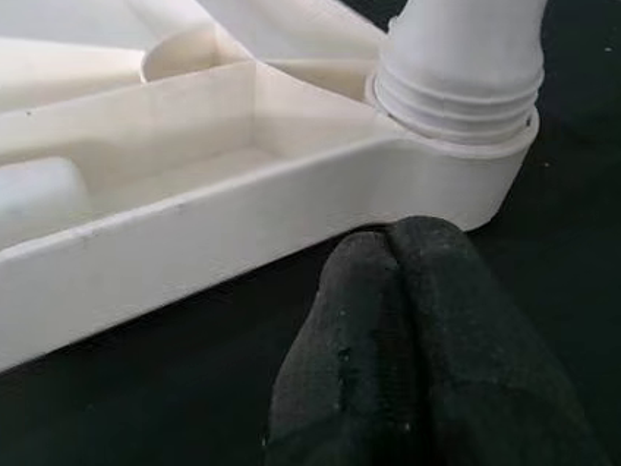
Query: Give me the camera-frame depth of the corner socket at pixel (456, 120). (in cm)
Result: Somewhere near 16.5 cm.
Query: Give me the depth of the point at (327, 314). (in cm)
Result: Somewhere near 7.3 cm.
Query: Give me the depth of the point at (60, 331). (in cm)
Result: Somewhere near 14.9 cm.
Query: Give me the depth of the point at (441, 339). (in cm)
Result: Somewhere near 6.6 cm.
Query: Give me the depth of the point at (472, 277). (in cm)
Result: Somewhere near 7.5 cm.
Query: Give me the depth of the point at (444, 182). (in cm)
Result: Somewhere near 17.9 cm.
